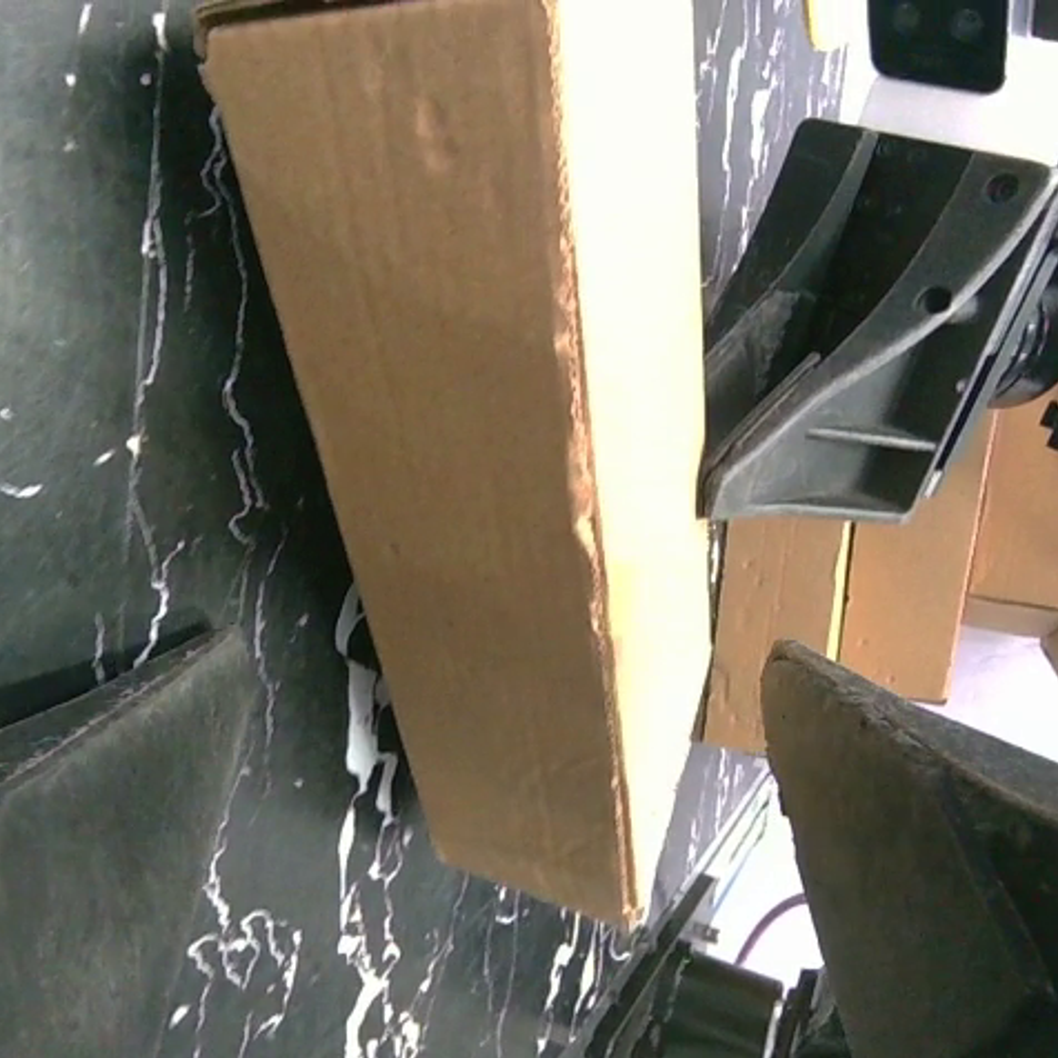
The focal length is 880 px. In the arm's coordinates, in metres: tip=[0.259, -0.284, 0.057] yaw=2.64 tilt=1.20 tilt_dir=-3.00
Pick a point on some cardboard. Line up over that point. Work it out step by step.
Cardboard: pixel (467, 176)
Where the gripper would land: (497, 650)
Gap right in the picture ≈ -0.025 m
Gap up in the picture ≈ 0.073 m
Picture right, in the arm's axes = (cos(yaw), sin(yaw)) = (cos(2.64), sin(2.64)) = (-0.877, 0.481)
Picture up, in the arm's axes = (-sin(yaw), cos(yaw)) = (-0.481, -0.877)
Move = gap right * picture right + gap up * picture up = -0.025 * (-0.877, 0.481) + 0.073 * (-0.481, -0.877) = (-0.013, -0.076) m
Target = tip + move = (0.259, -0.284) + (-0.013, -0.076) = (0.246, -0.360) m
Distance to move = sqrt((-0.013)^2 + (-0.076)^2) = 0.077 m
Already lined up (within 0.02 m)? 0.077 >= 0.02, so no
